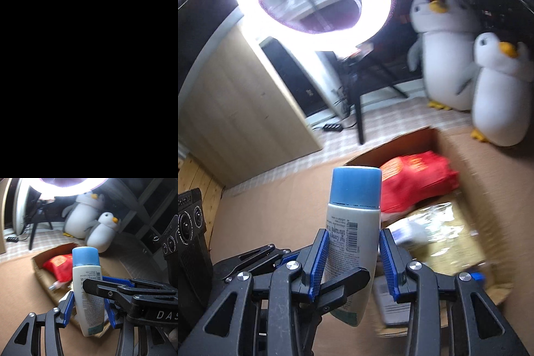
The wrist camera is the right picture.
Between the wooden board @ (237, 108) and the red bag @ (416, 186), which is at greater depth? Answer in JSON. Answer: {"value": "wooden board"}
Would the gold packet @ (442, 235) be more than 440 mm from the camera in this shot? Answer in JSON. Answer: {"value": false}
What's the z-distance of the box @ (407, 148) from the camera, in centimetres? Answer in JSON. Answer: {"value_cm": 27.1}
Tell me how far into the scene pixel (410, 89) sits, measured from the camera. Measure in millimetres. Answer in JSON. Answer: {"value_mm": 408}
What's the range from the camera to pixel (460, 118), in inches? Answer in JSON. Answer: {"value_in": 12.0}
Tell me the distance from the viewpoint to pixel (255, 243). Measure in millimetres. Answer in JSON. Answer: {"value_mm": 369}
